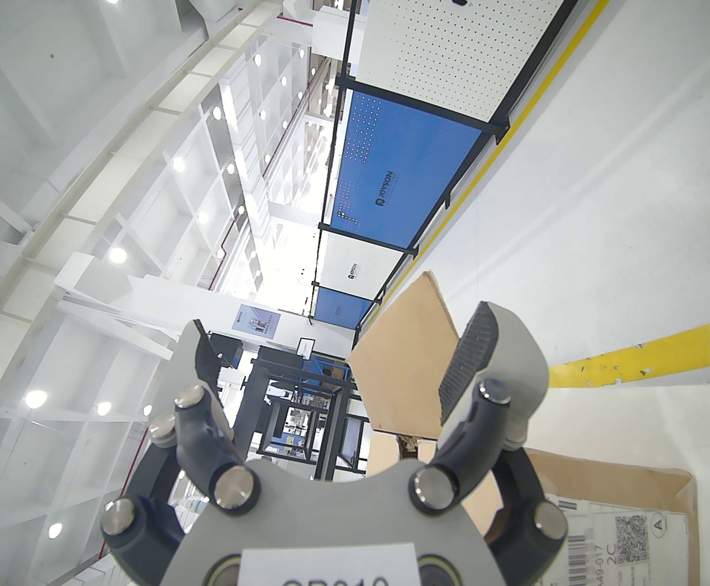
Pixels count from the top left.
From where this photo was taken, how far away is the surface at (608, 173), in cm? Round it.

about 93 cm

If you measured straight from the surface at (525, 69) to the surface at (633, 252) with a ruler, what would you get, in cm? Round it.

about 143 cm

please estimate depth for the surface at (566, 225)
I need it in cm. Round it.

about 109 cm

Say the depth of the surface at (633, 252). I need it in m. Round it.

about 0.78 m

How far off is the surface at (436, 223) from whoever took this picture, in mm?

about 2788 mm

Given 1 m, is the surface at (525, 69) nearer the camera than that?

no

